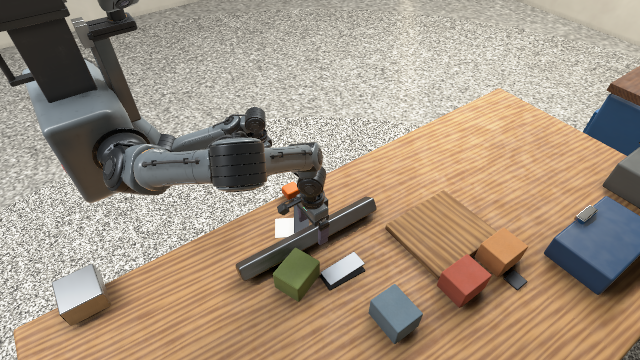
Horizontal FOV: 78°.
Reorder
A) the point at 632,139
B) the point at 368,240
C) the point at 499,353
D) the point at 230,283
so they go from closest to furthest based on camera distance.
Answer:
the point at 499,353 < the point at 230,283 < the point at 368,240 < the point at 632,139

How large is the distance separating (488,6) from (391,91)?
230.8 centimetres

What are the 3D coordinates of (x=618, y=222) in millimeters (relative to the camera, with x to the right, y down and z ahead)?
(921, 131, 1212)

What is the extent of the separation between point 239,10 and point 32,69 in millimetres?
4196

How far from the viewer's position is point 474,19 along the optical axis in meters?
4.452

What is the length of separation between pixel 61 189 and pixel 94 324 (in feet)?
6.253

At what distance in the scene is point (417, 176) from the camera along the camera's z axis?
1.481 m

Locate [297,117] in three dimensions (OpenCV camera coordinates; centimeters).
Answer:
(-18.1, -50.3, 315.7)

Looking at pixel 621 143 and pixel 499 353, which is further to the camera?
pixel 621 143

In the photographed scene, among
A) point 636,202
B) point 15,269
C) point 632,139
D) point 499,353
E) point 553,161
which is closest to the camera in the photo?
point 499,353

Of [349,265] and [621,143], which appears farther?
[621,143]

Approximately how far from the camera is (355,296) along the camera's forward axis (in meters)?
1.137

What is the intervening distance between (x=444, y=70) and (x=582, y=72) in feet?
4.170

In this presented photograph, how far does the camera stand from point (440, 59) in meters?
3.813

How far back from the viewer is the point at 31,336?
3.464 ft

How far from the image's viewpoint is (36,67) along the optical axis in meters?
0.845

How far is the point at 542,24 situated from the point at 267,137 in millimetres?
4263

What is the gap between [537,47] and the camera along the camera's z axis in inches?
156.76

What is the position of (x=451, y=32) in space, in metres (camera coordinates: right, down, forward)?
(1.414, -1.587, 4.222)

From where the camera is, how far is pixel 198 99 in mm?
3338

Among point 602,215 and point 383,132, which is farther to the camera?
point 383,132

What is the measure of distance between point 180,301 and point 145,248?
1.300m

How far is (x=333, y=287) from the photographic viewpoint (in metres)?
1.148
